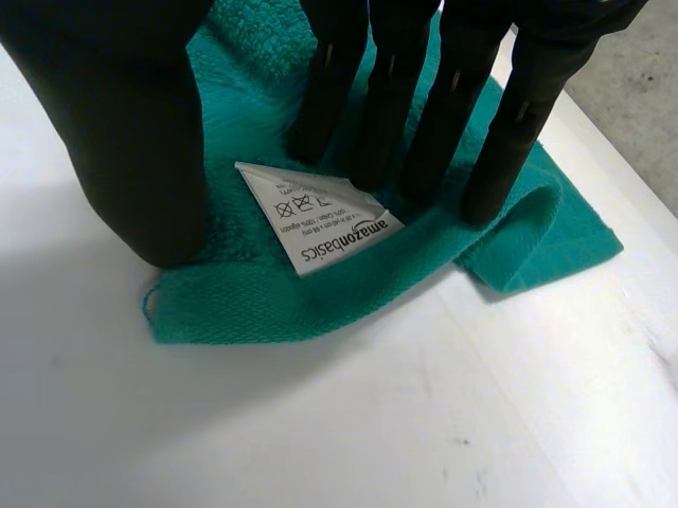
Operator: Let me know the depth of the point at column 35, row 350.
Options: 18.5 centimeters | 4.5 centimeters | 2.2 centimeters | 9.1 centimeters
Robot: 9.1 centimeters
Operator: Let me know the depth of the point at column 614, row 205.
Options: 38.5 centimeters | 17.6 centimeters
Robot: 38.5 centimeters
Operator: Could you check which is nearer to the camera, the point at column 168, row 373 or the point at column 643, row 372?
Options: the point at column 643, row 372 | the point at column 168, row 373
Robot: the point at column 168, row 373
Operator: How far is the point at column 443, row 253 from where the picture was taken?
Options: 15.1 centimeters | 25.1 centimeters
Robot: 15.1 centimeters
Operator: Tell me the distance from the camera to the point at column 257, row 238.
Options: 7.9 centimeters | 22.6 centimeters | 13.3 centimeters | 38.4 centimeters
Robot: 13.3 centimeters
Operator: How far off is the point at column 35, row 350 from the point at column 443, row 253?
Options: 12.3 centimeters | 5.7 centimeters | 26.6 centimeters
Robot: 12.3 centimeters
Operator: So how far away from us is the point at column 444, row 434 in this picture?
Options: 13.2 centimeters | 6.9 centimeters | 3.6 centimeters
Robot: 13.2 centimeters
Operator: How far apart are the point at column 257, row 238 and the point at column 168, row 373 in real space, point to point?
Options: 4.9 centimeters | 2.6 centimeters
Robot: 4.9 centimeters
